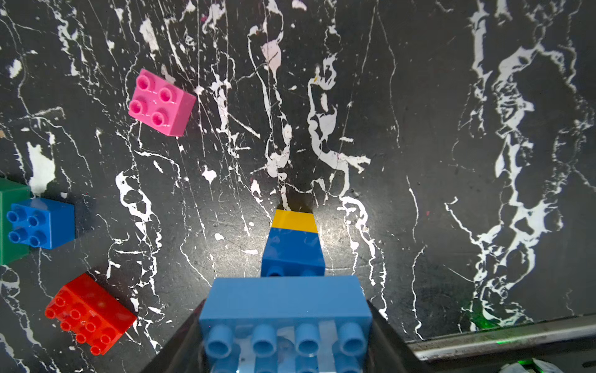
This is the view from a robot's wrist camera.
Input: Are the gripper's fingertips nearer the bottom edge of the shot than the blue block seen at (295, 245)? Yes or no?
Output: Yes
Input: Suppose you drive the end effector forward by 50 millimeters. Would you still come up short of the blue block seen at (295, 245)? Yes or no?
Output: No
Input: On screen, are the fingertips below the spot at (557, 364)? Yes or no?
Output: No
